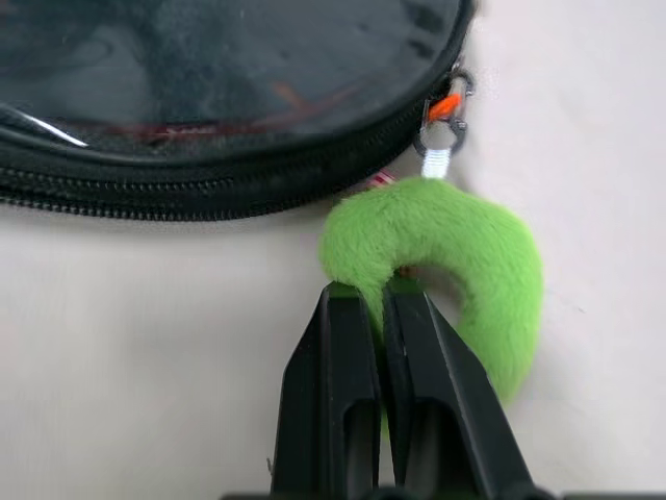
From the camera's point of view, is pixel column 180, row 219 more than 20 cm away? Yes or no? No
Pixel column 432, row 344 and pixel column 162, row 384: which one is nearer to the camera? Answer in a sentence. Pretty sure it's pixel column 432, row 344.
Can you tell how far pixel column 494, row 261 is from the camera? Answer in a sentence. It's roughly 9.2 cm from the lens.
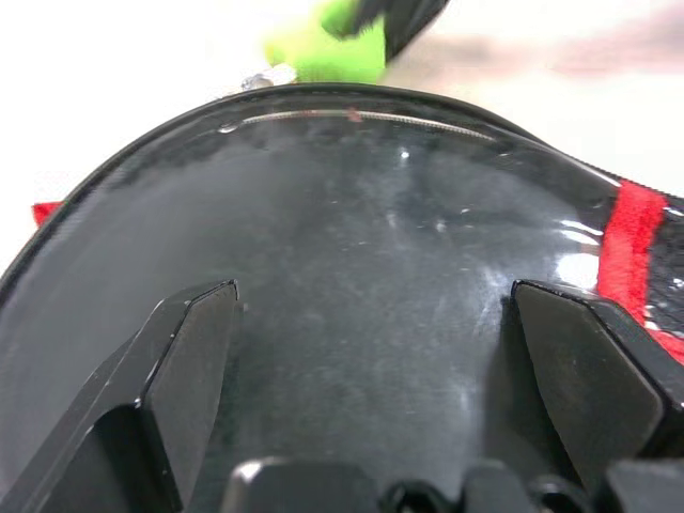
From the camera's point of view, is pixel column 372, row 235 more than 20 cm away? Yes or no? No
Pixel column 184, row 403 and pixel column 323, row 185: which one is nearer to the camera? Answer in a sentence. Pretty sure it's pixel column 184, row 403.
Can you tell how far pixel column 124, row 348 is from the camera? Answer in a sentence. It's roughly 6.7 cm from the lens.
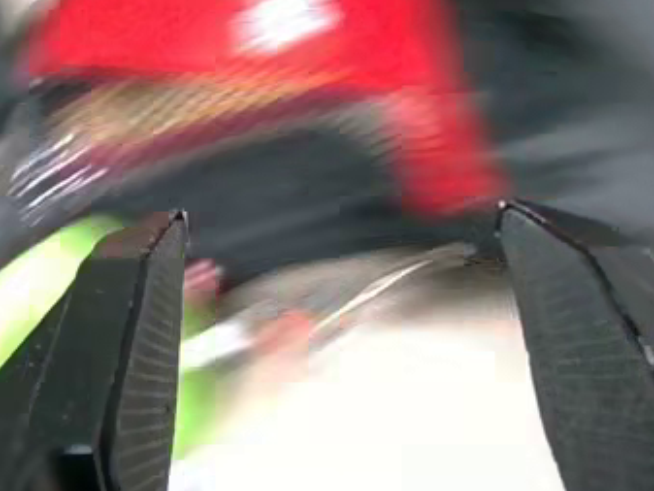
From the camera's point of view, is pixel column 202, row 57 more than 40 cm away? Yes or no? No
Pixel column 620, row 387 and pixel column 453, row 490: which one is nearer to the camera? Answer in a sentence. Pretty sure it's pixel column 620, row 387.
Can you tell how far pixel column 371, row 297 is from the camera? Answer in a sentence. It's roughly 22.6 cm from the lens.
